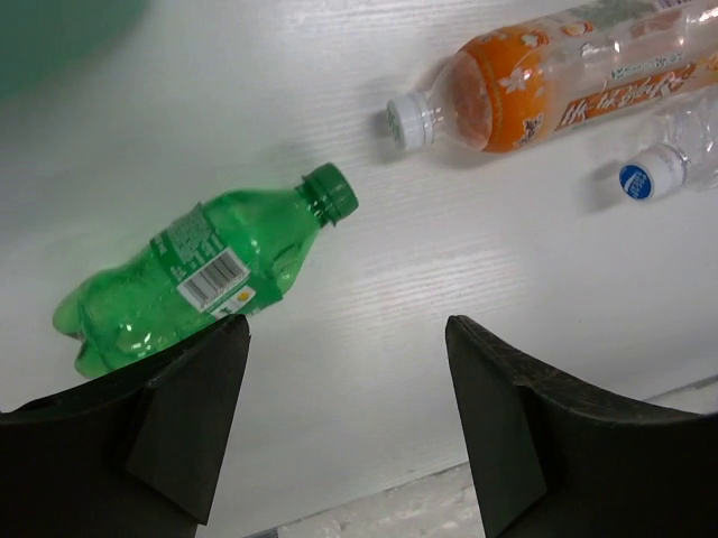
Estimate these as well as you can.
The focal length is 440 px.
> Scanning this image left to right, as in English, would you reach the bottle near (x=228, y=258) after or before the centre?
before
> Which side of the bottle near (x=228, y=258) would you tap to send it toward the middle of the picture, right or left?
left
